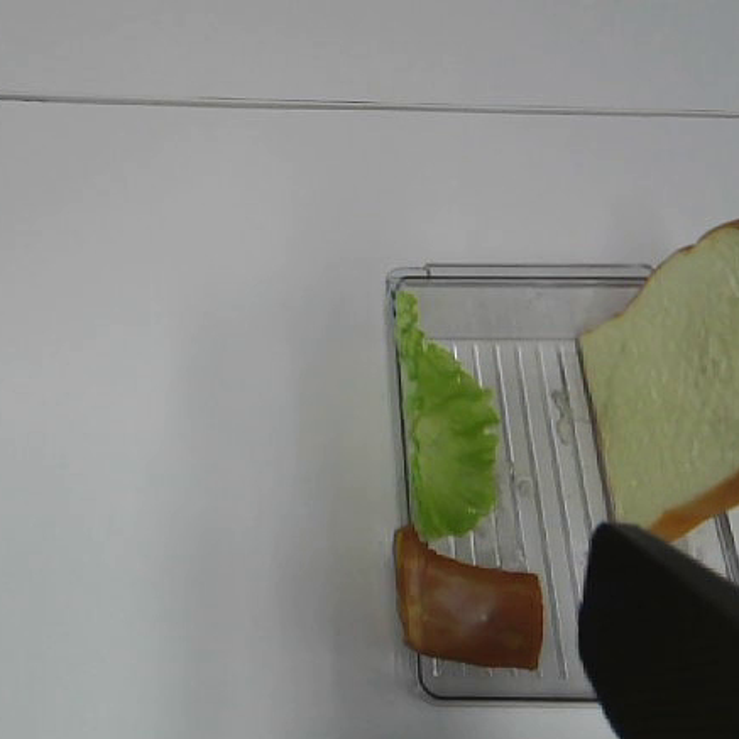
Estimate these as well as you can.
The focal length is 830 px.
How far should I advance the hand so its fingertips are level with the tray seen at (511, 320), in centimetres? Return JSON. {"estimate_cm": 30.8}
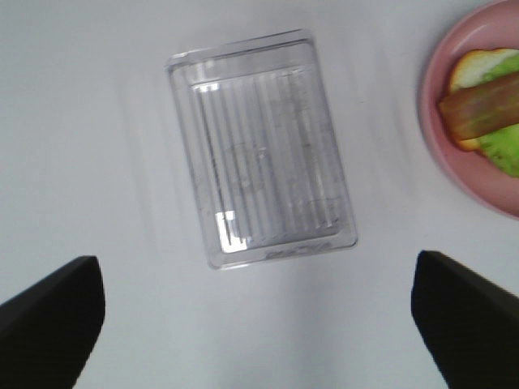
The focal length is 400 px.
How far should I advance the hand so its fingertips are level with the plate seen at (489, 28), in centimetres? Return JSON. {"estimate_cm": 30.0}
